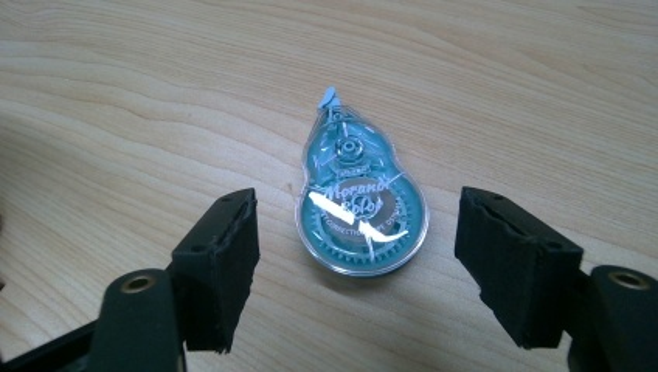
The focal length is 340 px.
Q: I'm about to grab the teal correction-tape dispenser @ 360,210. How wide is it?
A: 0.049m
Q: Can you tell how far the teal correction-tape dispenser @ 360,210 is from the camera?
A: 0.129m
